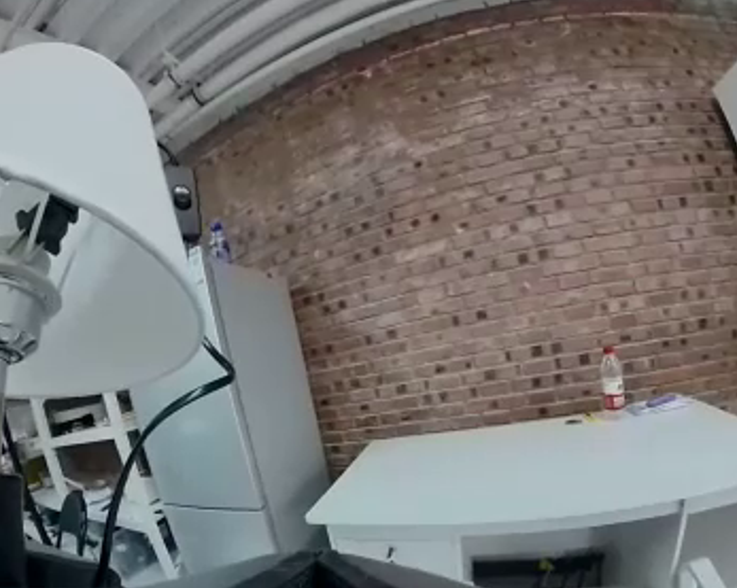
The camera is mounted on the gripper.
Q1. How far is point (616, 404) away from point (211, 523) in metres? Just the number.
A1. 1.378

Q2. Which one is less deep in the scene, point (253, 389) or point (294, 141)?
A2. point (253, 389)

Q3. Is point (258, 98) or point (616, 404) the nearer one?
A3. point (616, 404)

Q4. Estimate the camera's range to point (211, 523). Use metres. Just the number.
A4. 0.805

Q5. By how much does the camera's distance to point (338, 134) exceed its distance to point (192, 506) in metres? Just the number.
A5. 0.632

Q6. Can you measure point (294, 141) to point (253, 389) in metres? Just the number.
A6. 1.184

Q7. Report the point-to-point distance between point (258, 98) and point (192, 506). Use metres. Just the number.
A7. 1.929

